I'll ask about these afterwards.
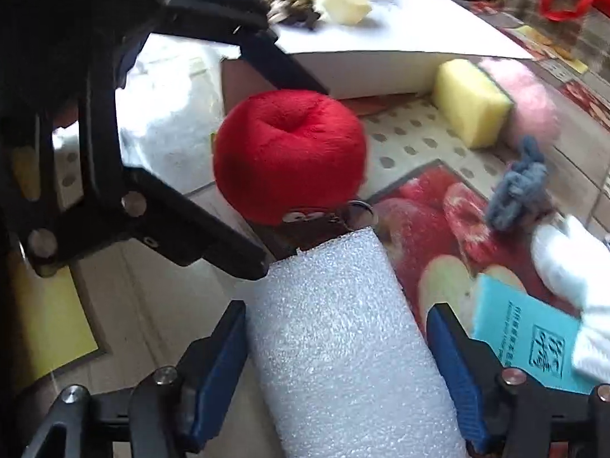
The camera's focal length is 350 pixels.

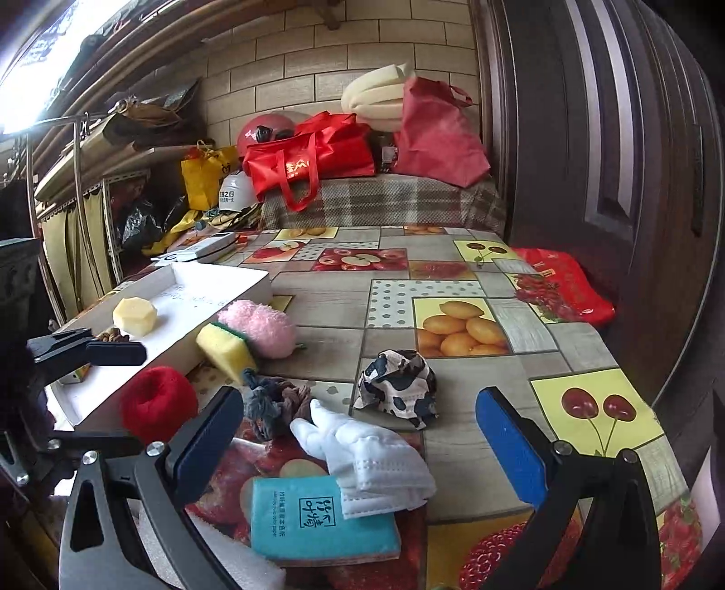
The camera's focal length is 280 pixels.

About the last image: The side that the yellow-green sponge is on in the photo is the left.
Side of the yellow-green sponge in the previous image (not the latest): right.
